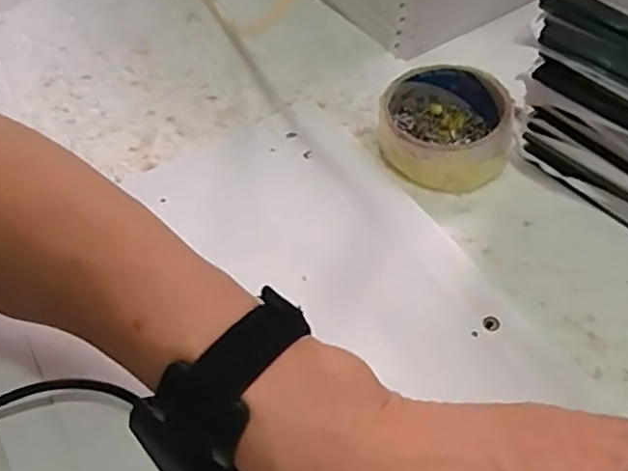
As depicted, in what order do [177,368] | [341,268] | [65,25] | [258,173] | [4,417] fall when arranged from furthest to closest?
1. [65,25]
2. [258,173]
3. [341,268]
4. [4,417]
5. [177,368]

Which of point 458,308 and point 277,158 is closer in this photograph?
point 458,308

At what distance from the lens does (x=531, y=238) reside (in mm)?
400

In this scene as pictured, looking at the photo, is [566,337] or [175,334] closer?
[175,334]

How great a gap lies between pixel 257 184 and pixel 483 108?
6.77 inches

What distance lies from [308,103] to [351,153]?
0.215 feet

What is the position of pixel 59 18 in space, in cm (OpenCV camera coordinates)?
(-22.5, -19.1, 58.1)

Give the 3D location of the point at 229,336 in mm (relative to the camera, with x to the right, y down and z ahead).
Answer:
(-32, 38, 247)

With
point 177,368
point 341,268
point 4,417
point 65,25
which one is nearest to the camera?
point 177,368

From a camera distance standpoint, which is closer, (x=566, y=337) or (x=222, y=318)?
(x=222, y=318)

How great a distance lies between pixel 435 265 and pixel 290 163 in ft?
0.393

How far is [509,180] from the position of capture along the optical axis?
433mm

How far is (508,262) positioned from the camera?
389mm

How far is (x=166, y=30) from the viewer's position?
568 mm

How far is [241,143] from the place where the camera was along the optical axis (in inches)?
17.55

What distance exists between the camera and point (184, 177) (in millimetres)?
429

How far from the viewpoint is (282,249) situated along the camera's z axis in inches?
14.95

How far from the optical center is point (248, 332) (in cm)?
25.1

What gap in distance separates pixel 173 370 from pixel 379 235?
0.184 meters

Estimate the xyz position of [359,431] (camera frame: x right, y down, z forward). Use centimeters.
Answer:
(1.6, 7.0, 23.2)

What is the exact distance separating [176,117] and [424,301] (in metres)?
0.245

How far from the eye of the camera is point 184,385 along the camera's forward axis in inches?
9.50

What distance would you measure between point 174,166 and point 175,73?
0.123 m
